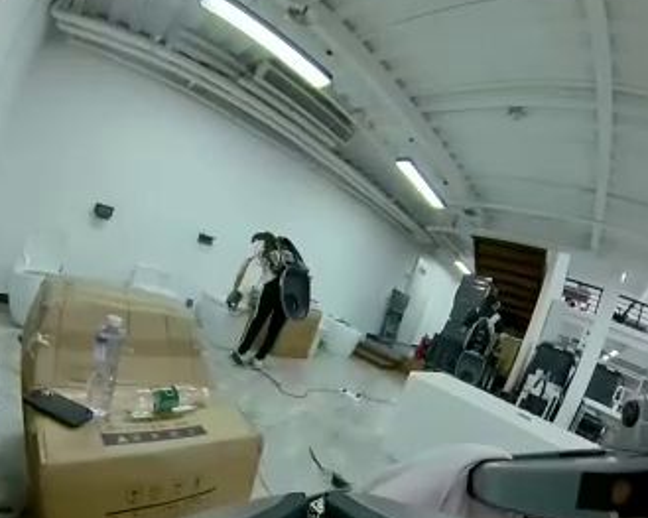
Out of point (341, 444) and point (434, 152), closest to the camera is point (341, 444).
Out of point (396, 388) and point (381, 292), closest to the camera is point (396, 388).
Out of point (162, 140) and point (257, 160), closest to the camera is point (162, 140).
The actual distance between point (434, 152) and point (257, 160) is close to 1.95m.
Straight-line distance, point (162, 140) to point (67, 253): 1.39m.
